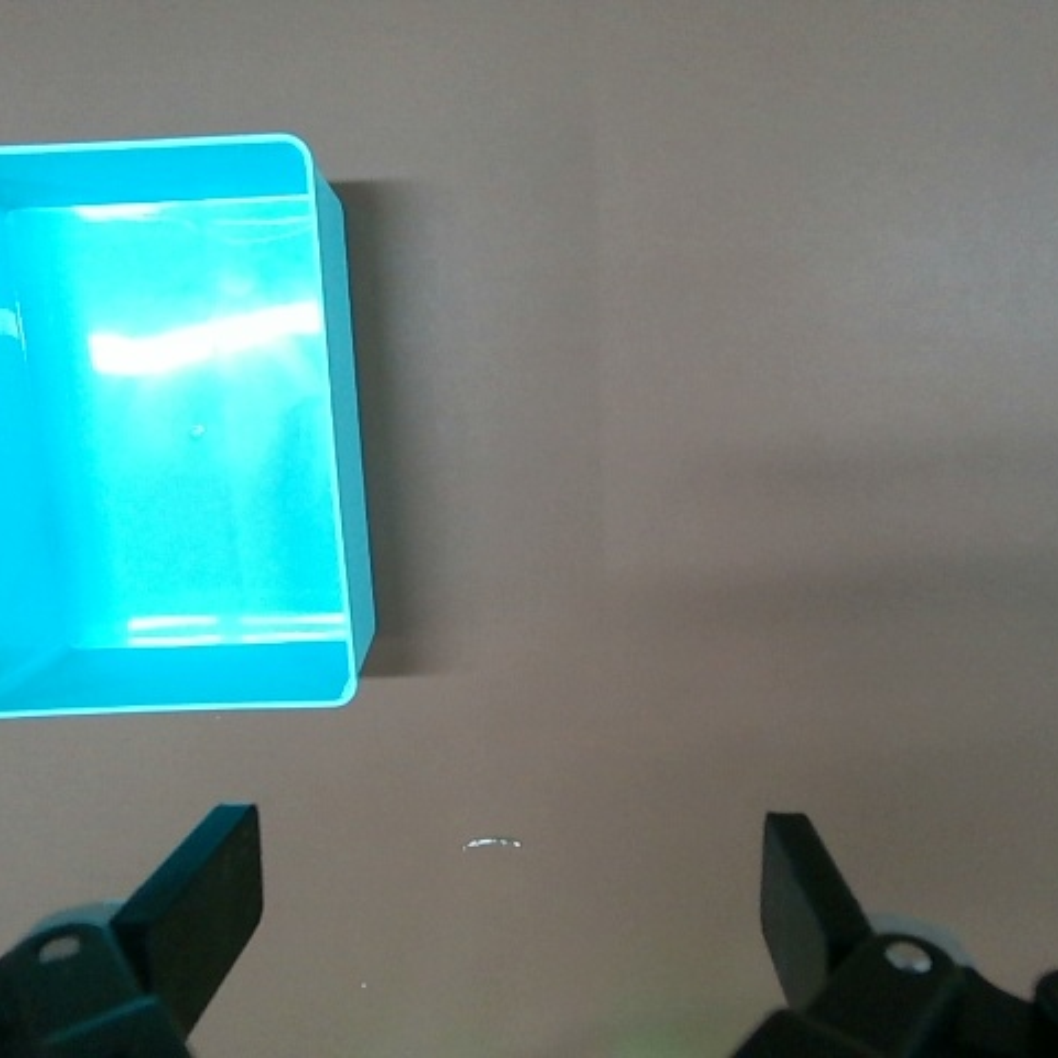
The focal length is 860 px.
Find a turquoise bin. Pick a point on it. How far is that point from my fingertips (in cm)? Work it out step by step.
Where the fingertips would meet: pixel (513, 861), depth ≈ 16.4 cm
Turquoise bin: pixel (122, 314), depth ≈ 56.4 cm
Ahead = object depth - fingertip depth = 56.4 - 16.4 = 40.0 cm
Right of the fingertips ≈ -28.5 cm
Down from the fingertips ≈ -21.2 cm
Distance = √(ahead² + right² + down²) = √(40.0² + (-28.5)² + (-21.2)²) = 53.5 cm
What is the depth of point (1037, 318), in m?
0.568
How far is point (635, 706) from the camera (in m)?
0.618
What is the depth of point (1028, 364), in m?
0.573
